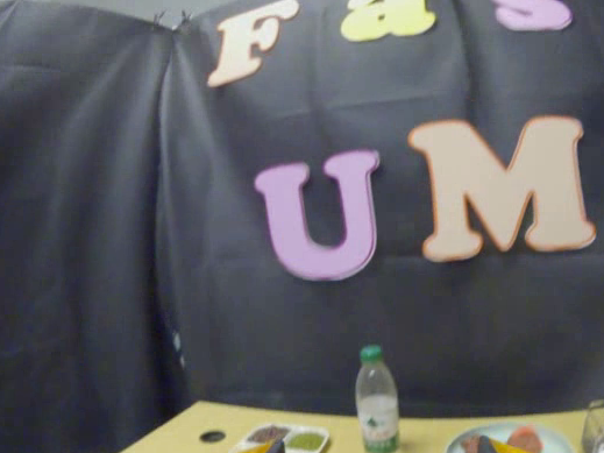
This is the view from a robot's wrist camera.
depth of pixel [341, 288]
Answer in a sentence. The camera's distance to pixel [341, 288] comes out to 33.8 inches.
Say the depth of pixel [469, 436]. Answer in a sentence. Along the camera's viewing axis, pixel [469, 436] is 19.9 inches out.
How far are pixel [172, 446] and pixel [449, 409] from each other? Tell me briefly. Straight-line distance, pixel [172, 446] to pixel [449, 409]: 24.7 inches.
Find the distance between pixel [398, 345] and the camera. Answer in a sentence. Along the camera's viewing axis, pixel [398, 345] is 31.2 inches out.
